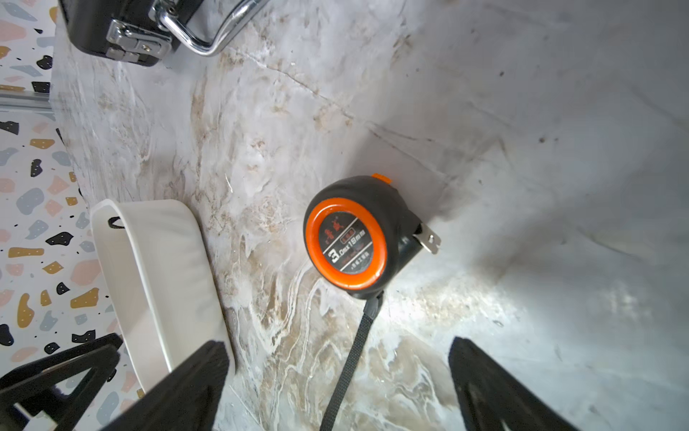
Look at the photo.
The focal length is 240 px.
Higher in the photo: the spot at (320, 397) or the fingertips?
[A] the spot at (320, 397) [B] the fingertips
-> B
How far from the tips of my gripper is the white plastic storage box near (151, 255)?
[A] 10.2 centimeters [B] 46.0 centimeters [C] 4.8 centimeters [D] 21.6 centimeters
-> D
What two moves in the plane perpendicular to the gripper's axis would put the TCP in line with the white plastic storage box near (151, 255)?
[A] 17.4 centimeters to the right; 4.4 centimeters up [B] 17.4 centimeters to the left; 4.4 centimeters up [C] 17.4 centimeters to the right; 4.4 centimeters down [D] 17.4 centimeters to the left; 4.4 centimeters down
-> D
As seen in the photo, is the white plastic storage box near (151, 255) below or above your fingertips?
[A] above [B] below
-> A
